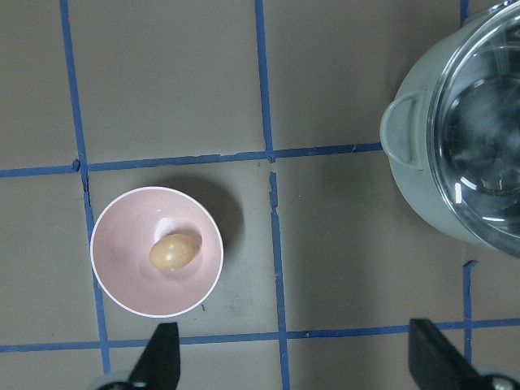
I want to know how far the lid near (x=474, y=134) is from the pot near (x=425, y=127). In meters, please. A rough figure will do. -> About 0.12 m.
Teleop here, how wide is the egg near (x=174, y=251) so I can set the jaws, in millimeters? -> About 52 mm.
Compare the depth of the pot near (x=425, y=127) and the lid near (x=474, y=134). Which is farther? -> The lid.
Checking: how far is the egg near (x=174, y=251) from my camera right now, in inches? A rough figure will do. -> About 18 in.
